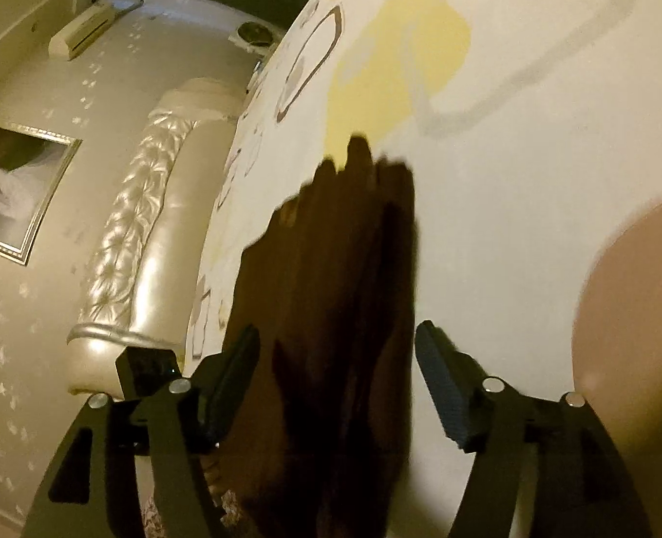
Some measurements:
is the surface at <188, 218> behind the surface at <480, 183> depth-wise
=> Yes.
What's the camera depth reading for the surface at <365, 167> (centimetres)? Digits only.
=> 17.3
How far does the surface at <377, 164> lie from the point of view of this shot (centimetres)? Digits only.
=> 17.6
